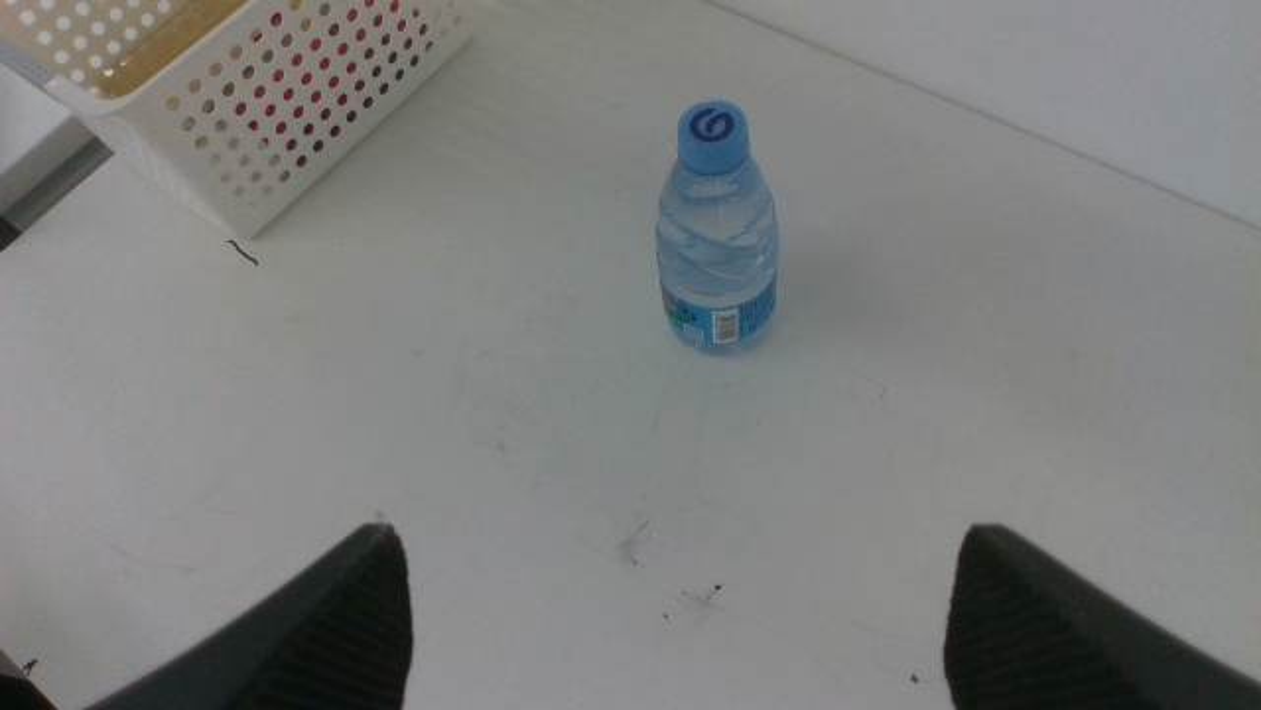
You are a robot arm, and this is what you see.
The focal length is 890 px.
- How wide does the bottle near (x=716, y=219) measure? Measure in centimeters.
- About 6.1 centimeters.
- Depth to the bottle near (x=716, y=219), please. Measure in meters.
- About 0.424 meters.
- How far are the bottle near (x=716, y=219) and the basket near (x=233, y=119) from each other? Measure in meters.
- About 0.305 meters.
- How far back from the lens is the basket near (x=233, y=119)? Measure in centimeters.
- About 53.1 centimeters.
